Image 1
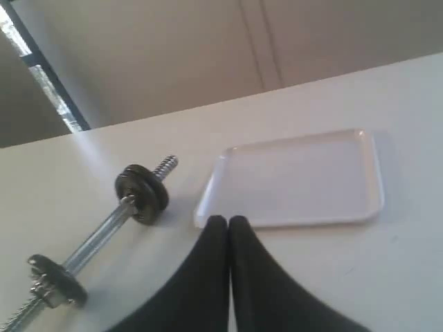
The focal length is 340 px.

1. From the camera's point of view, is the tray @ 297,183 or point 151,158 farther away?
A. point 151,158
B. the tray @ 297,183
A
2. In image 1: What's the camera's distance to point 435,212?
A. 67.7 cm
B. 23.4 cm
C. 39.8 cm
C
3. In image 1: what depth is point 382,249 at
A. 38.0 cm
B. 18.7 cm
A
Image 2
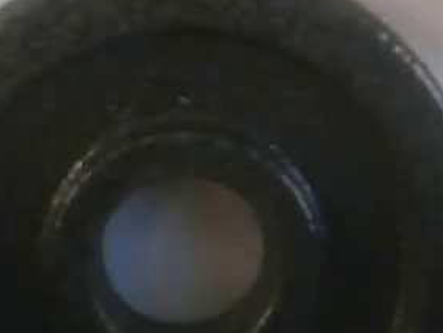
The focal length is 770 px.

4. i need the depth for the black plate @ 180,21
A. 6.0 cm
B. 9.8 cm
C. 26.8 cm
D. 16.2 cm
B
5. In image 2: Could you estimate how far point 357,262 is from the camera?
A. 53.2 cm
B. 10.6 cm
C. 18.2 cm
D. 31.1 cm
B
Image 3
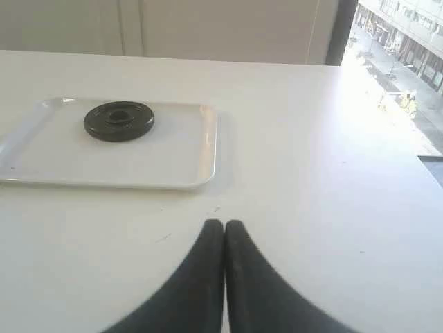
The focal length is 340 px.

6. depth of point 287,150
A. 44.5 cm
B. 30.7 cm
A
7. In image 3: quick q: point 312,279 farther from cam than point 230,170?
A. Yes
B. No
B
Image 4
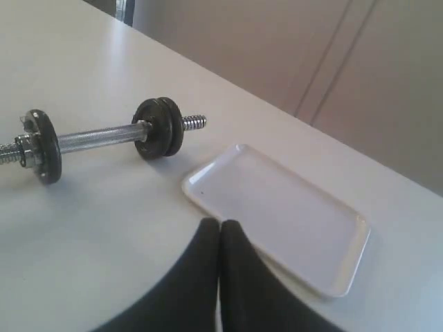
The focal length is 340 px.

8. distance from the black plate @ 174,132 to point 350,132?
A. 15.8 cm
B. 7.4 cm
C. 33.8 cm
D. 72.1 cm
D
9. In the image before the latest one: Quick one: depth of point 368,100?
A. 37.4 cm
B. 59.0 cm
B
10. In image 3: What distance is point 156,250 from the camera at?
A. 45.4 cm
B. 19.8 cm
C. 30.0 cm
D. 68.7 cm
C
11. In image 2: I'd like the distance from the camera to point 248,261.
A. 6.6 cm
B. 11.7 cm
B
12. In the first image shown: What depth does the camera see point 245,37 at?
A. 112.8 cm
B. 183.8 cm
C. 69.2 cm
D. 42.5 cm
A
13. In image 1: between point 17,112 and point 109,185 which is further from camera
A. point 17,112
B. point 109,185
A
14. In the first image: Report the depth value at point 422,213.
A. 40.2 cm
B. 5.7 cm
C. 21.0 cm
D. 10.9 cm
A
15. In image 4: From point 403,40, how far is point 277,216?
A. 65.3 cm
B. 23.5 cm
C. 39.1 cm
A
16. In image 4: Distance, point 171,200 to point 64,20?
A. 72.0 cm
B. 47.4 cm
A
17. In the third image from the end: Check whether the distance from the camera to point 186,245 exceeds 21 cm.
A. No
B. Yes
A
